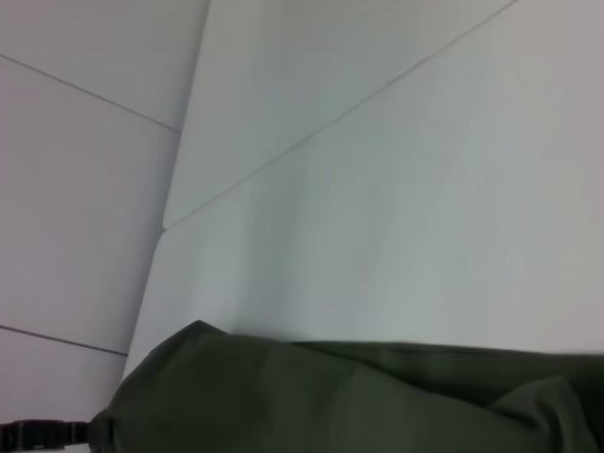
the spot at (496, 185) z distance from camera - 39.6cm
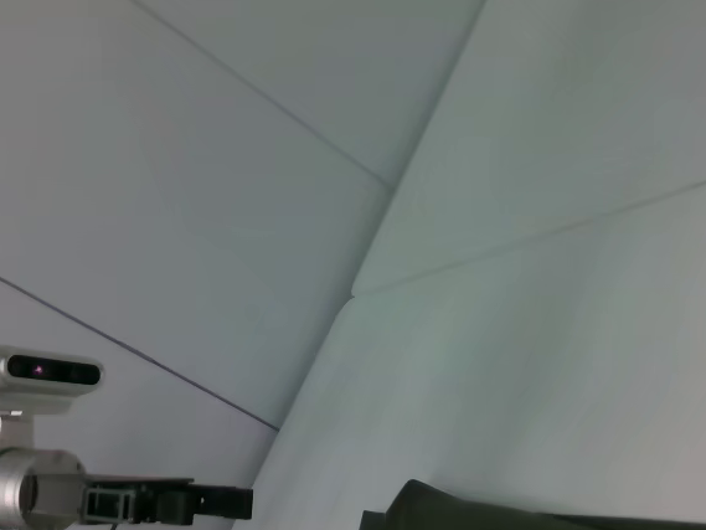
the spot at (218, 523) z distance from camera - 94.2cm
